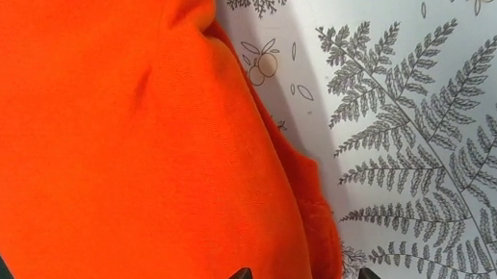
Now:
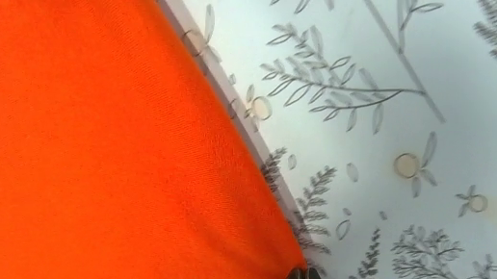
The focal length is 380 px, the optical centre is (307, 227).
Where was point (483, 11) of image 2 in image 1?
out of view
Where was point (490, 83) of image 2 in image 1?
out of view
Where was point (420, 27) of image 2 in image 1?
out of view
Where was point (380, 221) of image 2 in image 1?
out of view
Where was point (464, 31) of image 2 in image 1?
out of view
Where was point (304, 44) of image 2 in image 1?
out of view
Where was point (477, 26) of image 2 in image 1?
out of view
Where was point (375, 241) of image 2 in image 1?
out of view
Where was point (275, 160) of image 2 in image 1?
[491, 47]
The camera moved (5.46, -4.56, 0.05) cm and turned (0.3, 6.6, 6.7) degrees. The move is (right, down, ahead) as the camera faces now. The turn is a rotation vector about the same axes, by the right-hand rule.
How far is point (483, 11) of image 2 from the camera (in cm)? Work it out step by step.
Same point in image 1: out of view, so can't triangulate
Depth ≈ 11.1 cm
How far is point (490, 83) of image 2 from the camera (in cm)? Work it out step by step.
Same point in image 1: out of view, so can't triangulate
Depth ≈ 11.7 cm
